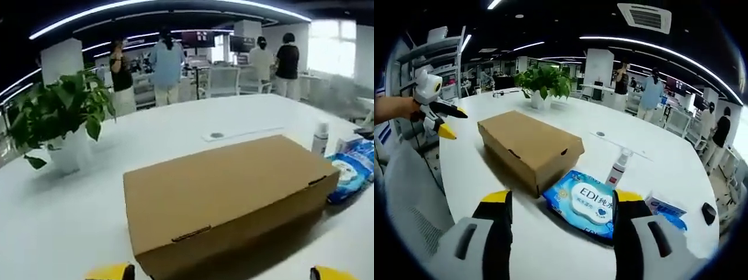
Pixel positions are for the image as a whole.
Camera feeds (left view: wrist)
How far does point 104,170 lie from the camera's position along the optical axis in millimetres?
501

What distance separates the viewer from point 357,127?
0.639 metres

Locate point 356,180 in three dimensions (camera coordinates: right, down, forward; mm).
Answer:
(339, 65, 273)

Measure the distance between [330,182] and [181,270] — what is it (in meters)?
0.241

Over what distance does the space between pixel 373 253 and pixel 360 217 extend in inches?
3.32

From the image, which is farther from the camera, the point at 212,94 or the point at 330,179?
the point at 212,94

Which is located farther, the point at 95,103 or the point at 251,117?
the point at 251,117

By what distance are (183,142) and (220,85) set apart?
2.238m

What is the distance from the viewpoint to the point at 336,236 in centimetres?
20.5

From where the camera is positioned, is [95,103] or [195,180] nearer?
[195,180]

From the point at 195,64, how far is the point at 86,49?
14.593 feet

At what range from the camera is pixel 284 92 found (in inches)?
128.18

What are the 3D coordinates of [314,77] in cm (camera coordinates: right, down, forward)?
(286.0, -164.4, 369.2)

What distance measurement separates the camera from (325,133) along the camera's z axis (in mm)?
347

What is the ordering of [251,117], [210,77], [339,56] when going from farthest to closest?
[339,56] → [210,77] → [251,117]

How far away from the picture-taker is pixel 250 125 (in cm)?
68.1

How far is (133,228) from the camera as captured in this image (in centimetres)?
18.6

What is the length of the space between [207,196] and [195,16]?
6016mm

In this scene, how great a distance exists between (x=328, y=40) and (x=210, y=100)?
4.812 m

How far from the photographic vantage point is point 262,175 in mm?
240

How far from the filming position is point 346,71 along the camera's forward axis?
10.706 feet

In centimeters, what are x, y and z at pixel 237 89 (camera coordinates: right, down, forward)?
(70.2, -75.6, 270.3)

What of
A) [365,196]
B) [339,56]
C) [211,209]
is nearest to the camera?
[211,209]
